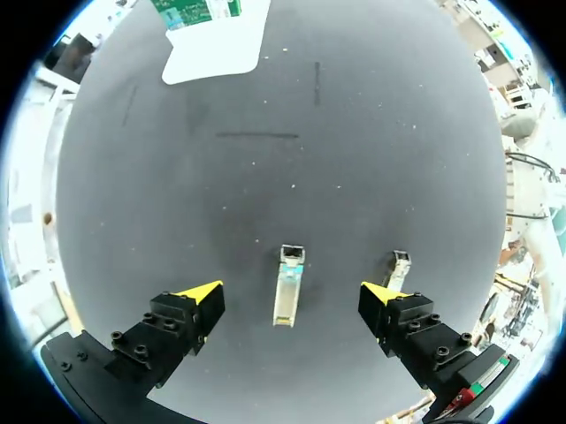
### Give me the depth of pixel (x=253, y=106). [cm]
11.0 cm

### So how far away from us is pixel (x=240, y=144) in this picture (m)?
0.112 m

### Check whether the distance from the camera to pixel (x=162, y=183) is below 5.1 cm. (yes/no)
no

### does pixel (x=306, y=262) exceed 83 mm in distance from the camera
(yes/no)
yes

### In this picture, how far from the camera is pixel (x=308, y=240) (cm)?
12.2 cm

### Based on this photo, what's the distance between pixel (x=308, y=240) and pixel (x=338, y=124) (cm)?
8.2 cm

